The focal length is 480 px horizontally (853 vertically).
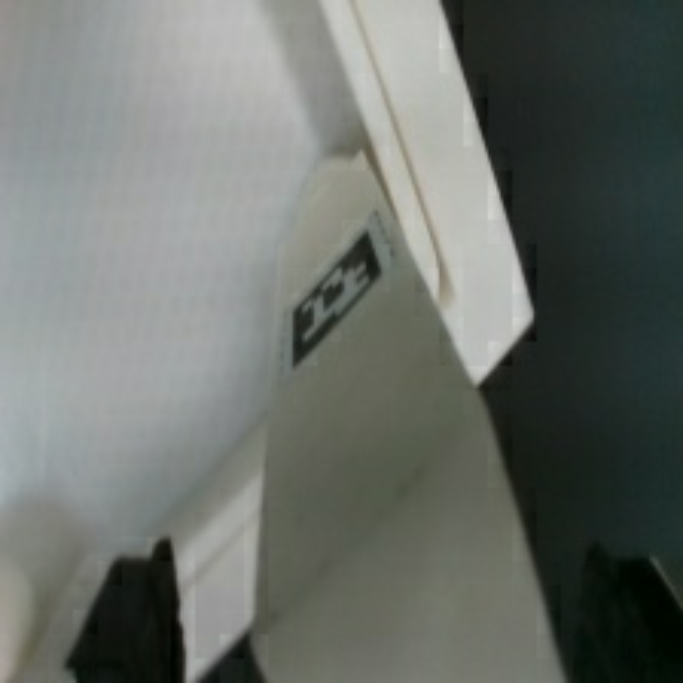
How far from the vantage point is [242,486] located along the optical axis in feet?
0.55

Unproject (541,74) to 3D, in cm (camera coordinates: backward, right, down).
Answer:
(-17.6, 7.1, -5.4)

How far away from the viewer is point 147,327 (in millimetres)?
178

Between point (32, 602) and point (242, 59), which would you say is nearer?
point (242, 59)

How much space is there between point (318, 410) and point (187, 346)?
0.12m

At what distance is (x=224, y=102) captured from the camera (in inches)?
6.51

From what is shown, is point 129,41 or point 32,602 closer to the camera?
point 129,41

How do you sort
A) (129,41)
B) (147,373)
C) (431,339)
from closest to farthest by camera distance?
(431,339), (129,41), (147,373)

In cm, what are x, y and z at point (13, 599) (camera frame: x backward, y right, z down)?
(-18.7, -13.0, 5.8)

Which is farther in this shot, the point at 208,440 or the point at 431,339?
the point at 208,440

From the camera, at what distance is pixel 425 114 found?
0.15 metres

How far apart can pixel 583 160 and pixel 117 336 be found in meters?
0.18

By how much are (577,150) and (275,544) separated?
16.4cm

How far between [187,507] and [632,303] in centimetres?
18.5

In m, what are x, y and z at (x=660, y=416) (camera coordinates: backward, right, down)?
(-0.210, 0.137, 0.020)

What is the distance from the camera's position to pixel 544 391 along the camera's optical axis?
0.20 m

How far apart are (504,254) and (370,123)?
52 mm

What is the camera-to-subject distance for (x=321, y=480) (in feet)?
0.21

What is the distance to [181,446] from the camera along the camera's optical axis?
0.19 metres

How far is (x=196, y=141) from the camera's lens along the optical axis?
6.57 inches

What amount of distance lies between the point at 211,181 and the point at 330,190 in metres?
0.05

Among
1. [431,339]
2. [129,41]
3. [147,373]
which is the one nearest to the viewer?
[431,339]

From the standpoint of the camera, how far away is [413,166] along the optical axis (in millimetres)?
152
